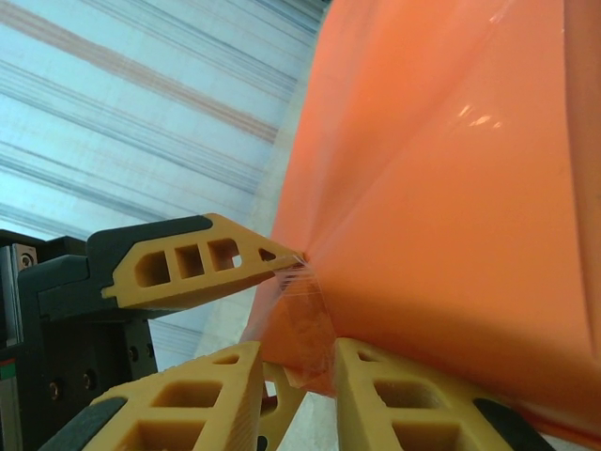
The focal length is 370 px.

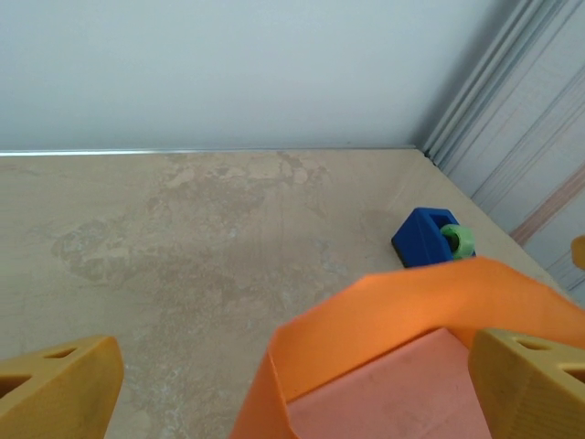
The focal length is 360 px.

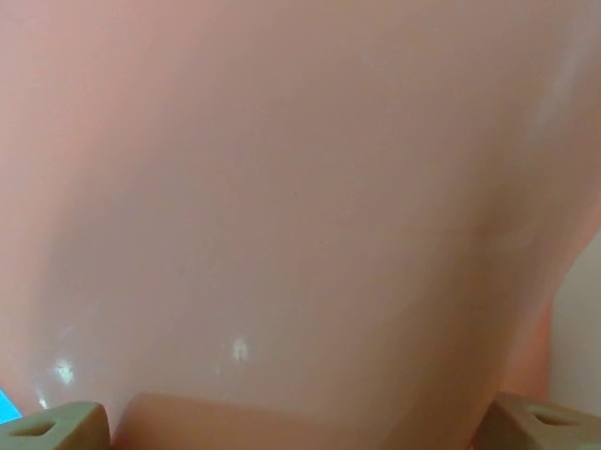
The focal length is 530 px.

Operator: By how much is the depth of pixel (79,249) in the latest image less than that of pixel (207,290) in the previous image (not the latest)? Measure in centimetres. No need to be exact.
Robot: 24
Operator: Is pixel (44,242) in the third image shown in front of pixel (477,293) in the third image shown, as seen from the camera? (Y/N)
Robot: N
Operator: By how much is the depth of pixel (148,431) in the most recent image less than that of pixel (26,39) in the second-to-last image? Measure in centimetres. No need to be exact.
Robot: 29
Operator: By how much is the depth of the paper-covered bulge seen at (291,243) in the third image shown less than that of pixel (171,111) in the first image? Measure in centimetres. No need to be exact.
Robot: 56
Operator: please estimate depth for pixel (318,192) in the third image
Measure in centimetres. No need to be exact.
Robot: 9
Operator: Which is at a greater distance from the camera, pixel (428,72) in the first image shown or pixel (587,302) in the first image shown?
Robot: pixel (428,72) in the first image shown
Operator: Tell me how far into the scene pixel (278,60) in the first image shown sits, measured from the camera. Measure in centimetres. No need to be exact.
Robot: 70
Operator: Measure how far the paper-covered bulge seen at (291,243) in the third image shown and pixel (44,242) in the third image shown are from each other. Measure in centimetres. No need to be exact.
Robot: 6
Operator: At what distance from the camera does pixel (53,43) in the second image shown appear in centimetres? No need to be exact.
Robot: 40
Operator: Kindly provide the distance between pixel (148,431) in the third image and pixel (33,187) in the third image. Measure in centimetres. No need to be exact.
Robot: 6
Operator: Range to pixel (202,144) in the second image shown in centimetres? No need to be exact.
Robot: 59
